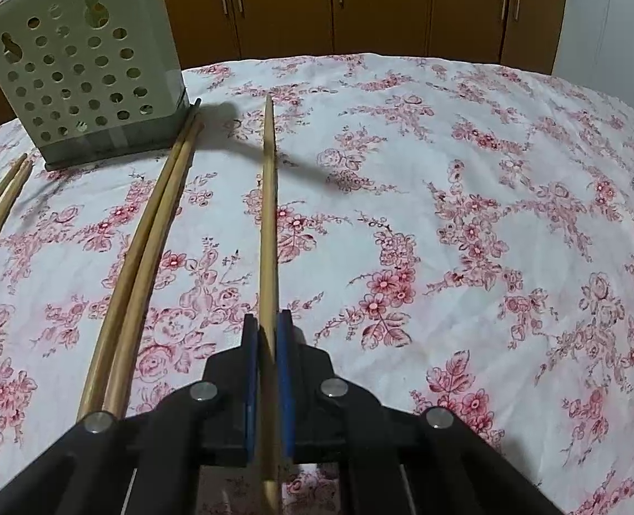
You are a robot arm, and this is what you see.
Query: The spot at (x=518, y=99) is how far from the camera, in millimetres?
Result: 275 millimetres
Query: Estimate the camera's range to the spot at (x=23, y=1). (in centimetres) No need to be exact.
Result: 10 centimetres
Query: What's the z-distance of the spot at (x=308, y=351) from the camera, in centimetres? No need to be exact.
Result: 10 centimetres
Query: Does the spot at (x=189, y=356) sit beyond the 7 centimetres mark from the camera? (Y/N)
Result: Y
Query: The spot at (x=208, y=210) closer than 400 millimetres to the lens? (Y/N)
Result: Y
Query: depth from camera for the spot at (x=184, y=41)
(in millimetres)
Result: 1088 millimetres
